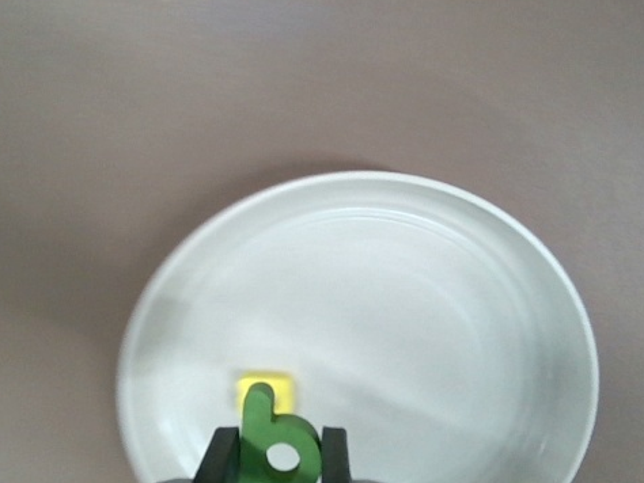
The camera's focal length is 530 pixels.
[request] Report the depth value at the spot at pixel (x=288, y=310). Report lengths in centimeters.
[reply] 22.3 cm.
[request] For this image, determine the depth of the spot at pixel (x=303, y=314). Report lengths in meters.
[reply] 0.224 m.
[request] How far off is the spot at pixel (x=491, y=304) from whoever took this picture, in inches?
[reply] 8.8 in.
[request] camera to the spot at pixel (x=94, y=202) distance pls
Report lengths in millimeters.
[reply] 220 mm.
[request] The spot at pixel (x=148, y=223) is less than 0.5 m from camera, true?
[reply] Yes.
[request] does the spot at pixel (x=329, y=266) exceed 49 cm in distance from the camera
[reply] No.
